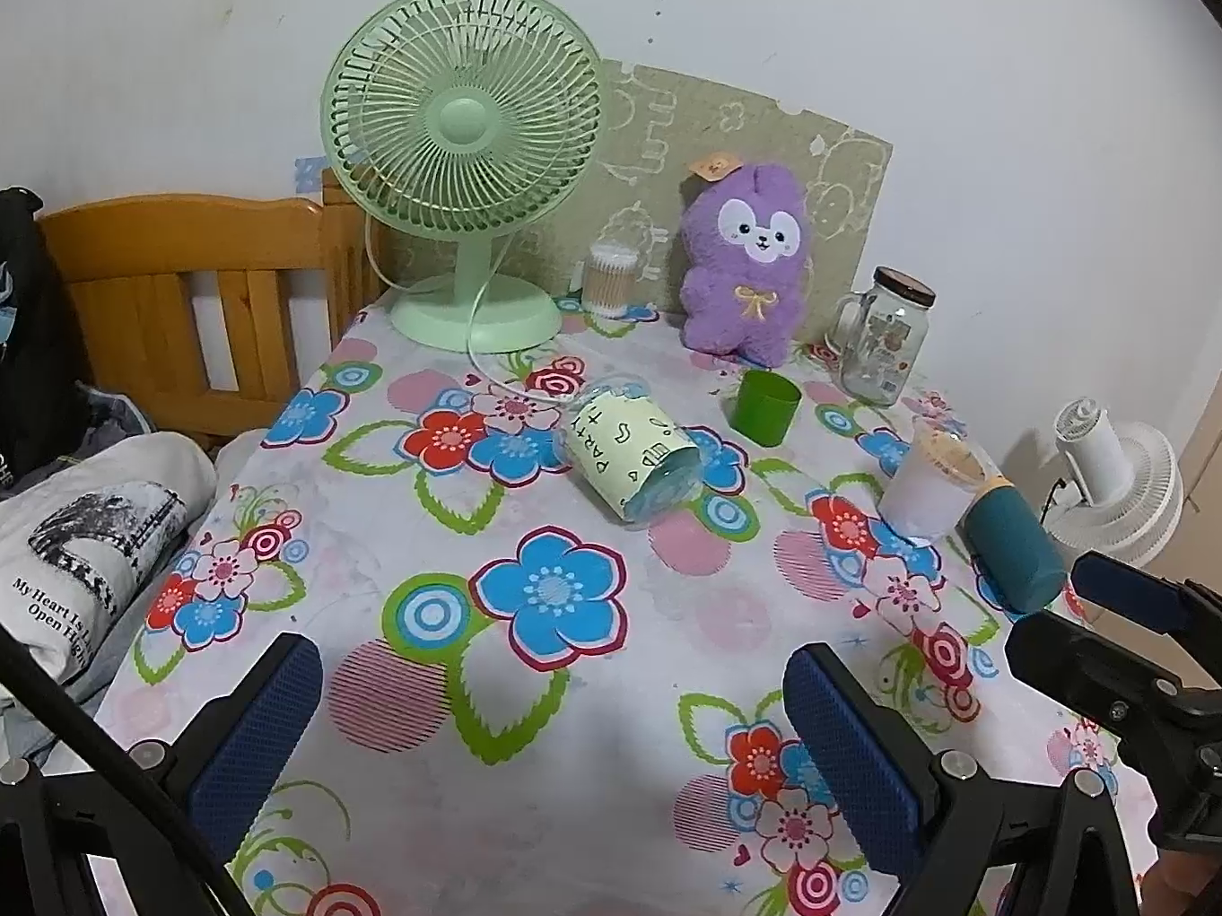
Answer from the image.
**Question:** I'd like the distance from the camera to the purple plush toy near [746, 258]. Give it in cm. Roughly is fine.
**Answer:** Close to 49 centimeters.

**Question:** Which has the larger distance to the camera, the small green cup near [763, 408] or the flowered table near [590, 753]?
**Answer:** The small green cup sits farther back.

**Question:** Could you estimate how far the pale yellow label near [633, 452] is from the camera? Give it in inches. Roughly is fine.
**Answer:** Its depth is about 12 inches.

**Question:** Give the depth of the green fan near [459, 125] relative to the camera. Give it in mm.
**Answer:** Looks like 323 millimeters.

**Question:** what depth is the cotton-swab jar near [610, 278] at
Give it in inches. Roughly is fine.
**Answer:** About 22 inches.

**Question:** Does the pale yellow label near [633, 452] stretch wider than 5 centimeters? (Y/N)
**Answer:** Y

